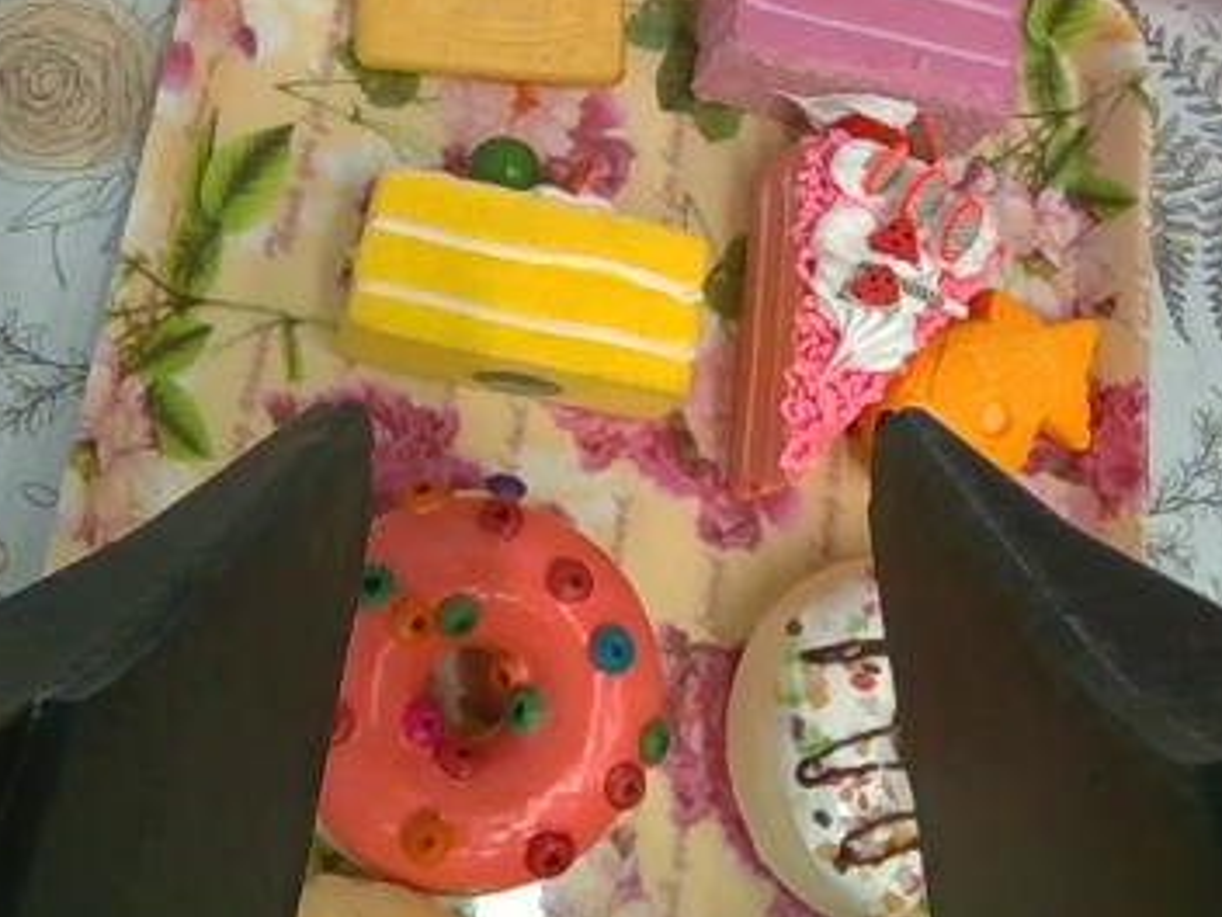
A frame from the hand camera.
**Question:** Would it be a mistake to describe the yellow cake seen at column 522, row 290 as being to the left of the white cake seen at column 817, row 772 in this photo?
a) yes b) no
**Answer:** b

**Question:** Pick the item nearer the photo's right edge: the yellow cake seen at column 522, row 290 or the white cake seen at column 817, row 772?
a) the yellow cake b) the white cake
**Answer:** b

